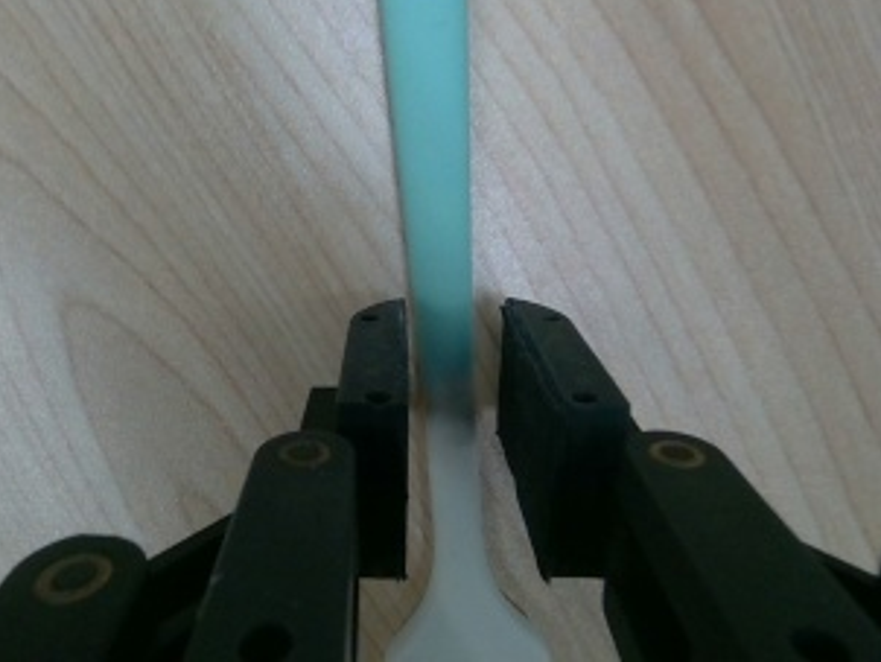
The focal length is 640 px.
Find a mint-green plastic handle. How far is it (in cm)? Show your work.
Location: (439, 121)
Opposite edges: (397, 178), (467, 176)
Apparent span = sqrt((467 - 397)^2 + (178 - 176)^2) = 70 px
Physical span: about 1.2 cm
Depth = focal length * physical span / apparent span = 640 * 1.2 / 70 = 11.0 cm
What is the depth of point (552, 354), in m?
0.081
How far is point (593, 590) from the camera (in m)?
0.123
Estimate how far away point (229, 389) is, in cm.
11.4
